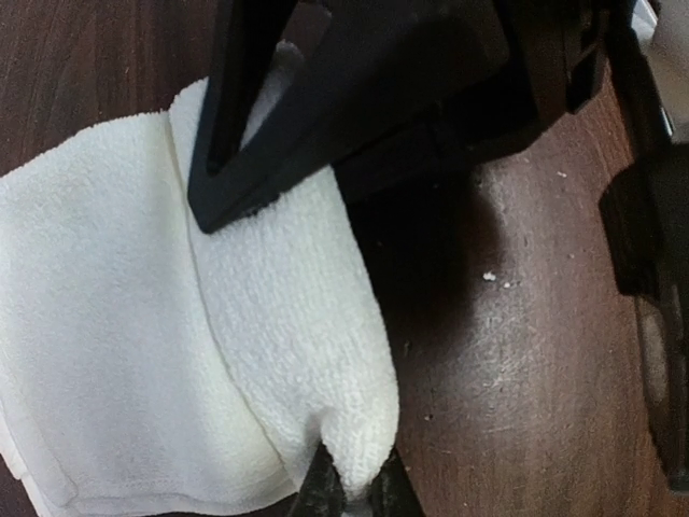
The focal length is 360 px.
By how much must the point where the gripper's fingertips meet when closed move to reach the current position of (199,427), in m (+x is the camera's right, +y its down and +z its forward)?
(-0.047, -0.006, 0.001)

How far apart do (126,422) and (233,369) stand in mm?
47

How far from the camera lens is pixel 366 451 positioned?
2.82 inches

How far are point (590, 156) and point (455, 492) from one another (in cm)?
13.9

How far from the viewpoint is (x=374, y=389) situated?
0.246ft

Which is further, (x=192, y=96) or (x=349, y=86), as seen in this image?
(x=192, y=96)

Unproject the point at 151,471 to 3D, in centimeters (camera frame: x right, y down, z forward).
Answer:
(-6.5, 6.5, 9.2)

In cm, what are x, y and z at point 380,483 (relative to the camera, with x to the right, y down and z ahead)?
(0.6, 4.7, 7.1)

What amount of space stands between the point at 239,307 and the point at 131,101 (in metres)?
0.10

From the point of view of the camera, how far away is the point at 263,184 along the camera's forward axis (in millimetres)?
65

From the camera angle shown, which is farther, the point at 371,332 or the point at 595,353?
the point at 595,353

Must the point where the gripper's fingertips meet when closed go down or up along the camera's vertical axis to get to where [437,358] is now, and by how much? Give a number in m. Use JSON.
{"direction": "up", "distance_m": 0.024}

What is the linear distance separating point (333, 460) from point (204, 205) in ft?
0.22

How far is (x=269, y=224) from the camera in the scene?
0.257 feet

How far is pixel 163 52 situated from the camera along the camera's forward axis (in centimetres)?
11.2

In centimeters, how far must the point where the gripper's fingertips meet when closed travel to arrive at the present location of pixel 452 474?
4.2

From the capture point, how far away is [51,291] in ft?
0.30

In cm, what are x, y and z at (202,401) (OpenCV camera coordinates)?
(-4.4, 3.9, 9.5)

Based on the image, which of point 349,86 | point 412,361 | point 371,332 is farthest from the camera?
point 412,361

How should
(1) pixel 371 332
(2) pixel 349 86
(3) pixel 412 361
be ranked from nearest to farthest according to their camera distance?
(2) pixel 349 86 < (1) pixel 371 332 < (3) pixel 412 361

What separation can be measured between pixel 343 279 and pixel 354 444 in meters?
0.04

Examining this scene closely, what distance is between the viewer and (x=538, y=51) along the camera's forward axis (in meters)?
0.04

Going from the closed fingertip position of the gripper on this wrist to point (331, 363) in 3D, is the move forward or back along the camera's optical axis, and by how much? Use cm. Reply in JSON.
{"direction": "back", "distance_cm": 1.8}

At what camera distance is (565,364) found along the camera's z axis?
0.12 meters

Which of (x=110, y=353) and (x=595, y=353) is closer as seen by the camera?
(x=110, y=353)

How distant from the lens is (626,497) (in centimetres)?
11.4
